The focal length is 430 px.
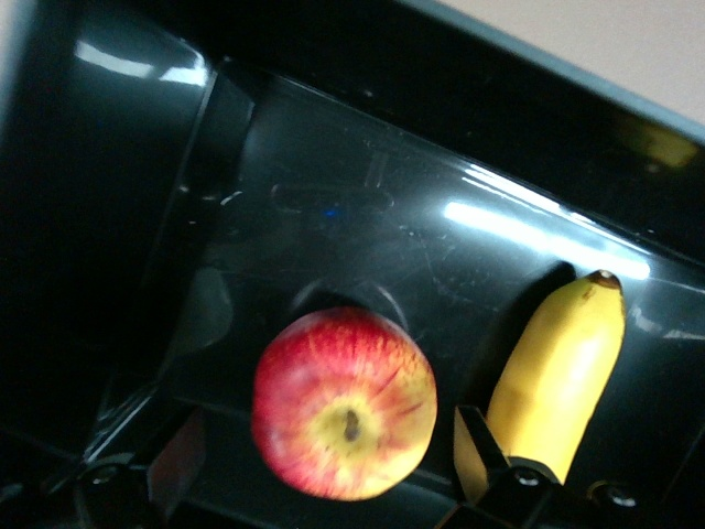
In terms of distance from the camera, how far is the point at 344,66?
15.5 cm

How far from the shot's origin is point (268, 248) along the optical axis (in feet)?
0.68

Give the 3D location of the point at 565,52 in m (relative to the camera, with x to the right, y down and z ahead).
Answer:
(0.098, -0.101, 0.197)

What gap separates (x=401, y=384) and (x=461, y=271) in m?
0.08

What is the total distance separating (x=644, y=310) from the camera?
219 millimetres

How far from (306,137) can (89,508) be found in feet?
0.53

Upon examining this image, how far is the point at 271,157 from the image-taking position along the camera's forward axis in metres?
0.20

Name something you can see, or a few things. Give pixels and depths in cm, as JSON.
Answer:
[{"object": "red-and-yellow apple", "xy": [344, 402], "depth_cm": 14.5}, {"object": "banana", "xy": [556, 375], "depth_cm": 18.6}]

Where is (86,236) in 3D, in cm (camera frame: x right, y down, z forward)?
(-9.5, -1.2, 15.0)

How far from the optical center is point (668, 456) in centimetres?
23.3

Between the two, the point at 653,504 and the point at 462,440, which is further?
the point at 462,440

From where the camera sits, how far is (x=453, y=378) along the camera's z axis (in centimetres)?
22.2

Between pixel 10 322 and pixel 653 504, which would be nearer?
pixel 653 504

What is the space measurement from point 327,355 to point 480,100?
0.320 ft

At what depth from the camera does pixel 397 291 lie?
213 mm

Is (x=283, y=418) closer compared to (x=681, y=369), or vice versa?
(x=283, y=418)

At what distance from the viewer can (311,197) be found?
204 mm
